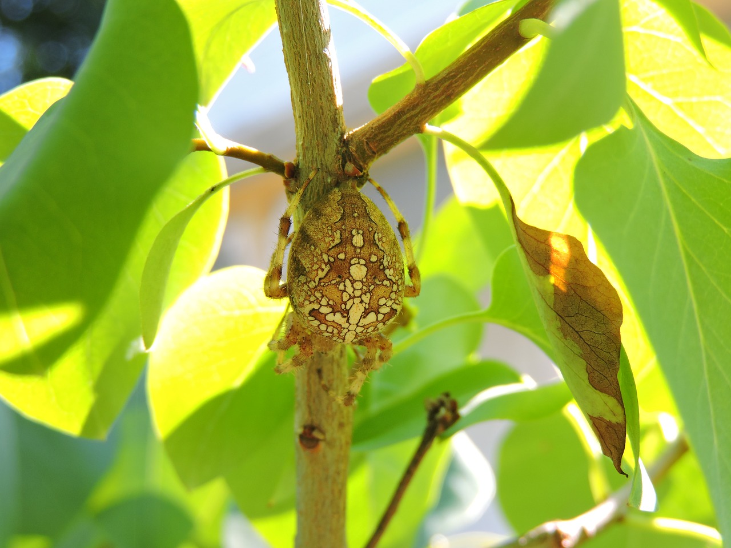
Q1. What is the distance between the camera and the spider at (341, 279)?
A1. 10.2 cm.

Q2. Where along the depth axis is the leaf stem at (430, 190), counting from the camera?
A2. 13.0 cm.

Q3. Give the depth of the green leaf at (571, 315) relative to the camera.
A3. 9.1 cm.

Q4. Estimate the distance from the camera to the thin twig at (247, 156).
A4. 9.8 cm.

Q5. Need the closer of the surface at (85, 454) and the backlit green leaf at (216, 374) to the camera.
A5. The backlit green leaf at (216, 374).

